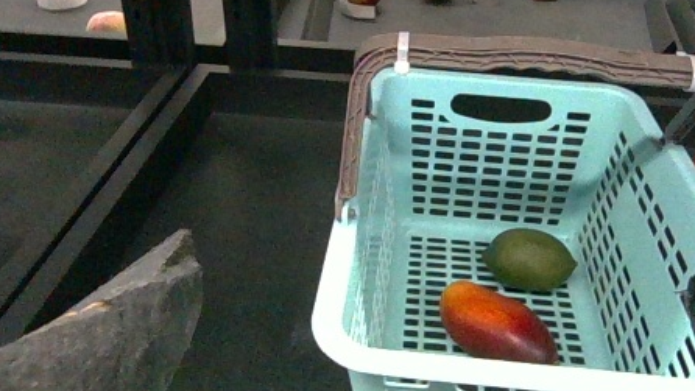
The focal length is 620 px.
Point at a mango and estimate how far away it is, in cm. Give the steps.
Position in the image: (499, 321)
Edge pixels: (442, 308), (555, 349)
Span in pixels = sqrt((555 - 442)**2 + (349 - 308)**2) = 120 px
Real span ~ 10.3 cm
Distance from the camera = focal length * real span / span in pixels = 620 * 10.3 / 120 = 53.2 cm
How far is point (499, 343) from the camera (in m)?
0.52
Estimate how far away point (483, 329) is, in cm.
52.7
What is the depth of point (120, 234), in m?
0.67
